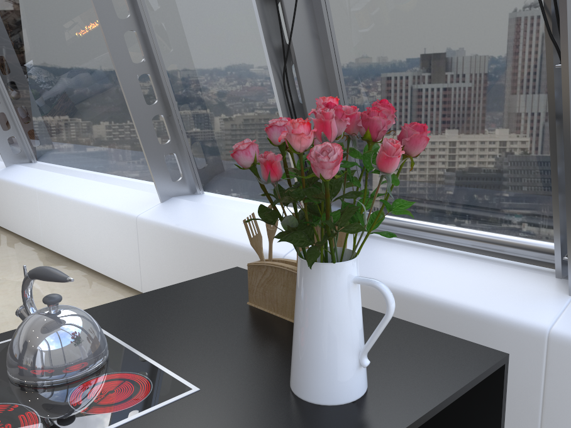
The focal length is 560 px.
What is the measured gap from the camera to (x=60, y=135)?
5.80 meters

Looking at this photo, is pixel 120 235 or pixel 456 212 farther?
pixel 120 235

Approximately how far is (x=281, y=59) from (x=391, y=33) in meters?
0.54

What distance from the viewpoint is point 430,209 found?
9.07 feet

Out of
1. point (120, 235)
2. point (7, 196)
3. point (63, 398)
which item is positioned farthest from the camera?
point (7, 196)

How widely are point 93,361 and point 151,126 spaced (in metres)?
2.93

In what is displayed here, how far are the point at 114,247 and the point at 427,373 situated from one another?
3.54 metres

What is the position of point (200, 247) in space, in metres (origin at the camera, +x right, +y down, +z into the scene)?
(-0.53, 0.21, 3.46)

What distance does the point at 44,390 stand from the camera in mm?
1172

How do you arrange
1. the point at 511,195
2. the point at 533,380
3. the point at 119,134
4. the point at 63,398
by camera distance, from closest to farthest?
the point at 63,398 < the point at 533,380 < the point at 511,195 < the point at 119,134

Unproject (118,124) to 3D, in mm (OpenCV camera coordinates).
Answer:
(-1425, -762, 4756)

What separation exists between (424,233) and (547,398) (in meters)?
0.92

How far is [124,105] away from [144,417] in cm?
384

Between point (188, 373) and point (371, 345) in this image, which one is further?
point (188, 373)

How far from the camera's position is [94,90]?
479 cm

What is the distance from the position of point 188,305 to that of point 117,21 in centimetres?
270

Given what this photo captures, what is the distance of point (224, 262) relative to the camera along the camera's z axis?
329cm

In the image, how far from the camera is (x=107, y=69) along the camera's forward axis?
14.7 feet

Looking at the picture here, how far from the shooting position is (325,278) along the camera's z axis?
1058 millimetres

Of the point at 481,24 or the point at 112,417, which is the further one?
the point at 481,24

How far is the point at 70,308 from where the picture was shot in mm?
1286

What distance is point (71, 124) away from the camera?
18.0 feet

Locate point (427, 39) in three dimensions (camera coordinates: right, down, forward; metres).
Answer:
(0.61, -0.74, 2.37)
